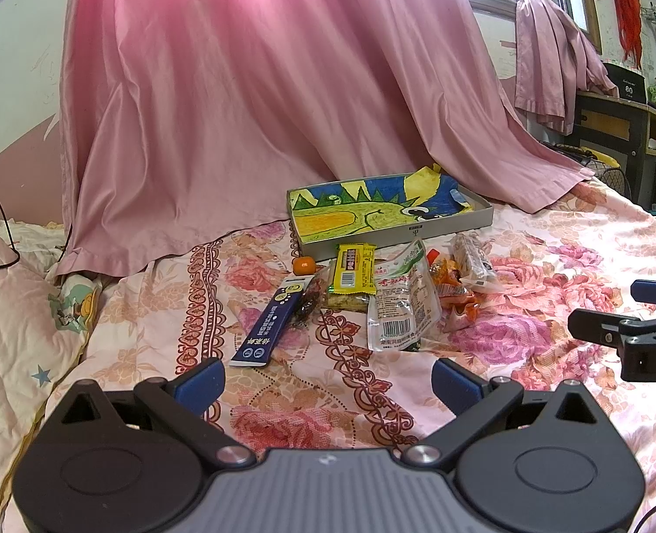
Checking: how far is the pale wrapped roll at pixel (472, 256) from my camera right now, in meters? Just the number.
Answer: 0.387
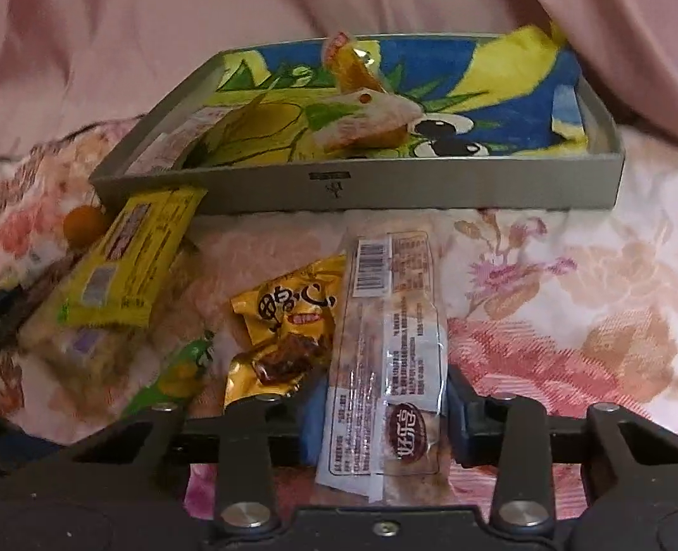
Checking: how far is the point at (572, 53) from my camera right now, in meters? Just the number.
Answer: 0.329
